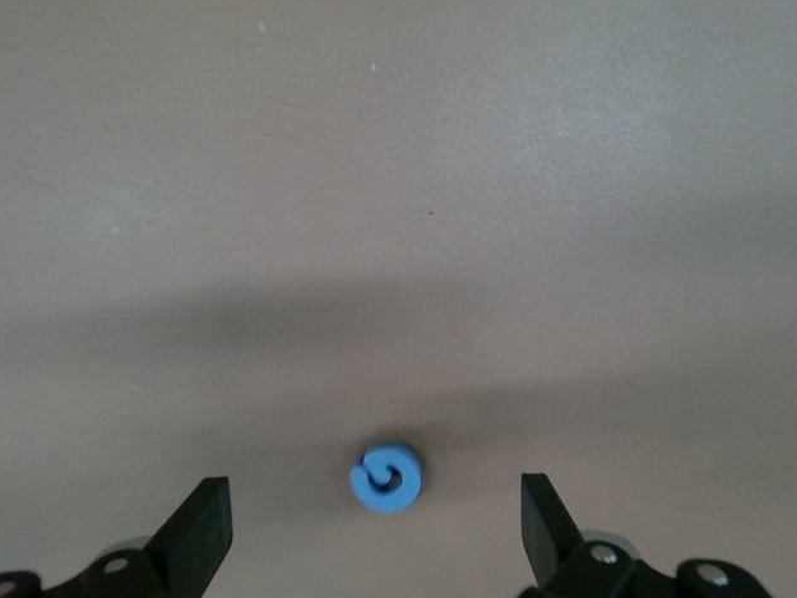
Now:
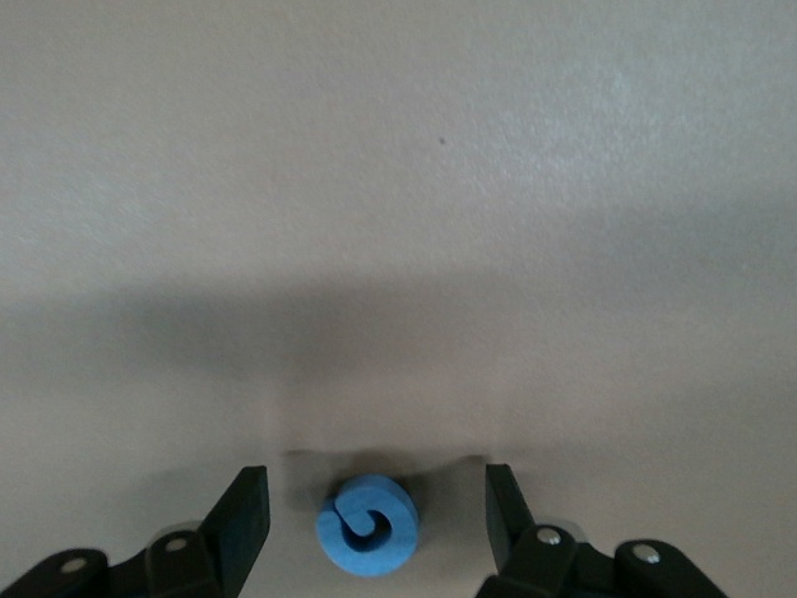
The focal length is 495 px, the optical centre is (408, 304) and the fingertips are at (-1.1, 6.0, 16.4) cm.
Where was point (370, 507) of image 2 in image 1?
[387, 464]
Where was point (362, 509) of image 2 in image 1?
[381, 465]
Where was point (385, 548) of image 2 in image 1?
[398, 493]
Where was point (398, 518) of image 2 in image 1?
[407, 472]
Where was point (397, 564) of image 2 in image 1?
[406, 503]
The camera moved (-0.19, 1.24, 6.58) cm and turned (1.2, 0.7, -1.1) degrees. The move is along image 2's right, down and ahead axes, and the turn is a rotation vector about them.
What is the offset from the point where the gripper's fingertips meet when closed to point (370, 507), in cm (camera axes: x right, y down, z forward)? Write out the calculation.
Match in image 1: (387, 464)
Lens distortion: small
Without the rotation = (387, 464) rotated by (-1.2, -0.7, 1.1) degrees = (378, 475)
Parallax in y = 475 - 507 = -32 px
Pixels from centre = 475 - 304 = 171 px
Depth = (focal length * move down - pixels from centre * move ahead) / parallax = (495 * 1.24 - 171 * 6.58) / (-32) = (613.8 - 1125.18) / (-32) = -511.38 / (-32) = 16.0 cm
Right of the camera = (x - centre x) * depth / focal length = (370 - 408) * 16.0 / 495 = -1.2 cm
Down from the camera = (y - centre y) * depth / focal length = (507 - 304) * 16.0 / 495 = 6.6 cm
Offset = (right, down, depth) - fingertips = (-1.2, 6.6, 16.0) - (-1.1, 6.0, 16.4) = (-0.1, 0.6, -0.4) cm
Would the fingertips close on that exact spot? yes
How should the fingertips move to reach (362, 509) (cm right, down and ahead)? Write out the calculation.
Match in image 1: (381, 465)
Lens distortion: small
Without the rotation = (381, 465) rotated by (-1.2, -0.7, 1.1) degrees = (372, 476)
Parallax in y = 476 - 509 = -33 px
Pixels from centre = 476 - 304 = 172 px
Depth = (focal length * move down - pixels from centre * move ahead) / parallax = (495 * 1.24 - 172 * 6.58) / (-33) = (613.8 - 1131.76) / (-33) = -517.96 / (-33) = 15.7 cm
Right of the camera = (x - centre x) * depth / focal length = (362 - 408) * 15.7 / 495 = -1.5 cm
Down from the camera = (y - centre y) * depth / focal length = (509 - 304) * 15.7 / 495 = 6.5 cm
Offset = (right, down, depth) - fingertips = (-1.5, 6.5, 15.7) - (-1.1, 6.0, 16.4) = (-0.4, 0.5, -0.7) cm
Would the fingertips close on that exact spot? yes
